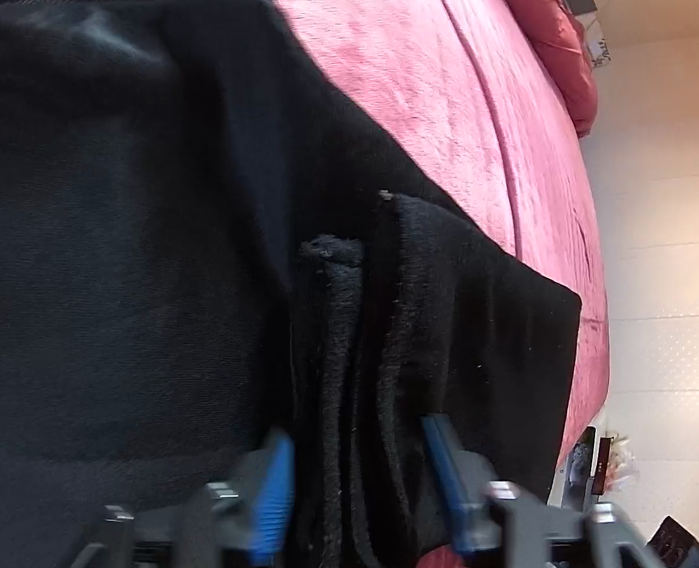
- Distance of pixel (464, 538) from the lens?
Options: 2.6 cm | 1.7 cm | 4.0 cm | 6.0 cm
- 6.0 cm
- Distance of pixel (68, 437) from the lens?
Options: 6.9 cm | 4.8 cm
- 6.9 cm
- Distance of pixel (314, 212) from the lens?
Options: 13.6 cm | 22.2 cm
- 13.6 cm
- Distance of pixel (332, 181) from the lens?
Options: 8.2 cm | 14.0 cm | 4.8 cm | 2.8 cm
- 14.0 cm
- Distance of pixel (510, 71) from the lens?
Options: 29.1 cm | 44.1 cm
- 44.1 cm
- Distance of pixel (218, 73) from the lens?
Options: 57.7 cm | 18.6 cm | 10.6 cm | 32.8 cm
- 10.6 cm
